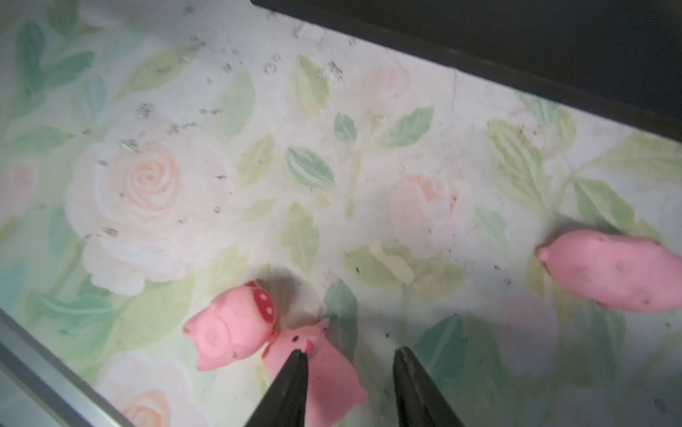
**For someone facing the camera, would it be right to tell them the small pig seen at (x=621, y=270) is on their left compared to the pink pig seen at (x=233, y=326)?
[A] no [B] yes**
[B] yes

**If the pink pig seen at (x=233, y=326) were pushed straight toward the small pig seen at (x=621, y=270), which way would it move from the camera's view, right or left?
[A] right [B] left**
[A] right

